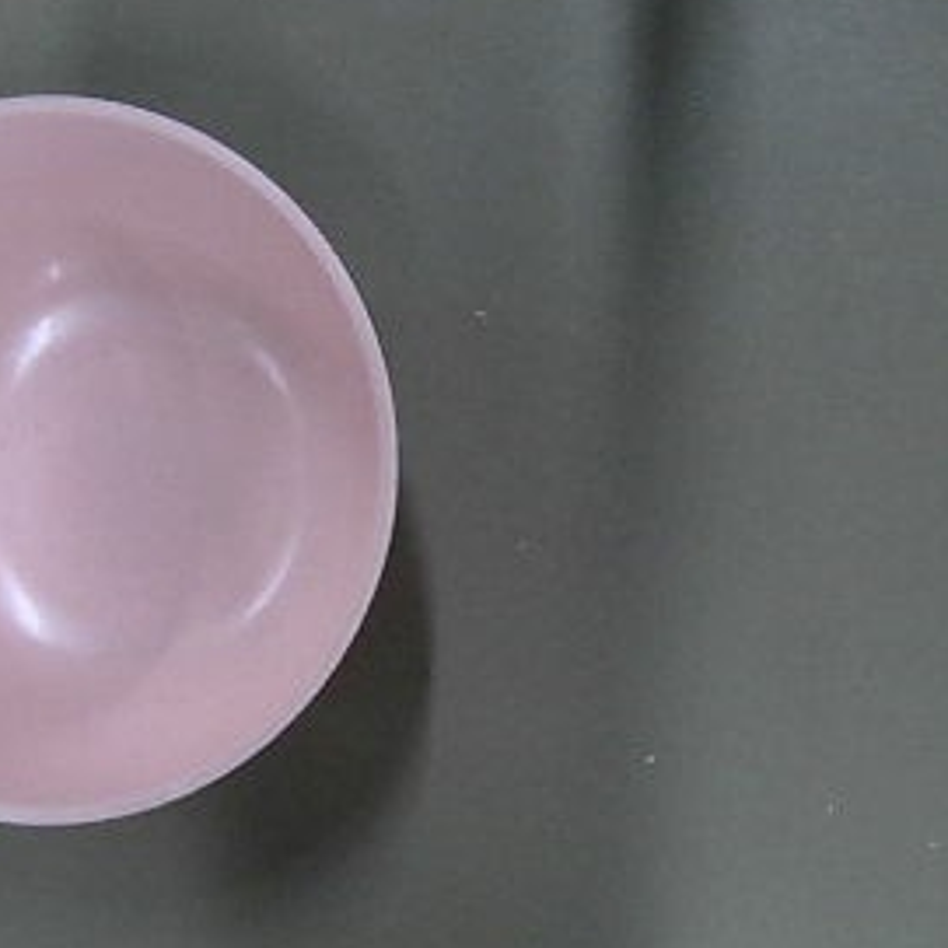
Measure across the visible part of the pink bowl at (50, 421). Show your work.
True size: about 13.6 cm
Edges: (45, 99), (45, 820)
Size in pixels = 820 - 99 = 721 px
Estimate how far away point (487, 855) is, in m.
0.35
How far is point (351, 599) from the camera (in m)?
0.31
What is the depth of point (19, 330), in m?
0.35
